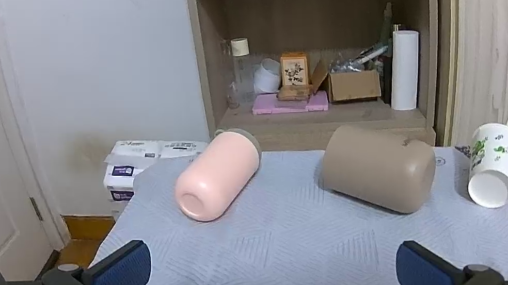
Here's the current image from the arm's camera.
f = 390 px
[request] In this photo, with respect to the cloth at pixel (297, 267), does the taupe cup at pixel (380, 167) appear left or right?
[reply] right
[request] Which direction, right or left, gets the taupe cup at pixel (380, 167) over to the pink cup at pixel (213, 179)?
[reply] left
[request] Is the pink cup at pixel (213, 179) skinnier than 4cm? Write 1 for yes and 0 for no.
[reply] 0
